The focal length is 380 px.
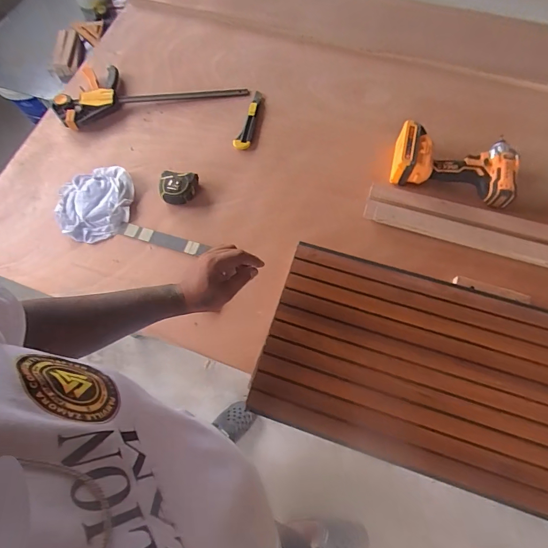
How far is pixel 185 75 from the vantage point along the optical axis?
95.3 centimetres

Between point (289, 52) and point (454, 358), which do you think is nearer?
point (454, 358)

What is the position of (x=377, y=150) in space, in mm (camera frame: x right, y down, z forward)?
(228, -272, 823)

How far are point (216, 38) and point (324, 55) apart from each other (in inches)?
12.14

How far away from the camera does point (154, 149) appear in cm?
87.5

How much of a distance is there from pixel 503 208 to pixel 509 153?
0.350ft

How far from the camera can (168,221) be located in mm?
798

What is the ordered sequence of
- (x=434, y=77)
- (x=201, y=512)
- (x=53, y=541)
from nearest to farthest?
1. (x=53, y=541)
2. (x=201, y=512)
3. (x=434, y=77)

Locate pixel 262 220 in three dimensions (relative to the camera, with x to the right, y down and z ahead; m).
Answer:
(-0.024, -0.110, 0.770)

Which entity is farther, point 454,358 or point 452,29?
point 452,29

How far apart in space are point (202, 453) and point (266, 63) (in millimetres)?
912

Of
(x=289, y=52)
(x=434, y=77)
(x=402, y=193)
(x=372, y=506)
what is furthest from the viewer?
(x=372, y=506)

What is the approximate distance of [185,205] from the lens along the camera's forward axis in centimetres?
80.0

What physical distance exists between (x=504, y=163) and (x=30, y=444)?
835 mm

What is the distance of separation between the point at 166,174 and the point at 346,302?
464mm

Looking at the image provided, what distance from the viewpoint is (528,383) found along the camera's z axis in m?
0.593

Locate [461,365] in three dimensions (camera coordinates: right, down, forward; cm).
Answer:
(29.9, 14.7, 60.6)

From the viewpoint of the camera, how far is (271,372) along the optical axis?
0.622m

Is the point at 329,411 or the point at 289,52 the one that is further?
the point at 289,52

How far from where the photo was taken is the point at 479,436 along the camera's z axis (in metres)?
0.566

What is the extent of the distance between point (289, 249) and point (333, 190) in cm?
17.9

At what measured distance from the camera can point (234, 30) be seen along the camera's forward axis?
3.305ft

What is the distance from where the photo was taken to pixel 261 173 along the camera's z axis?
827 millimetres
